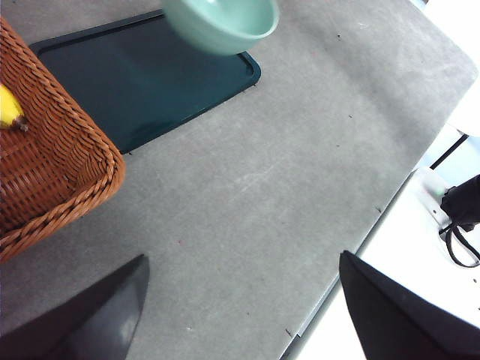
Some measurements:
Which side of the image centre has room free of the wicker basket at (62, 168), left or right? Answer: right
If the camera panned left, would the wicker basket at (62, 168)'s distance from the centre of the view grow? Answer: no
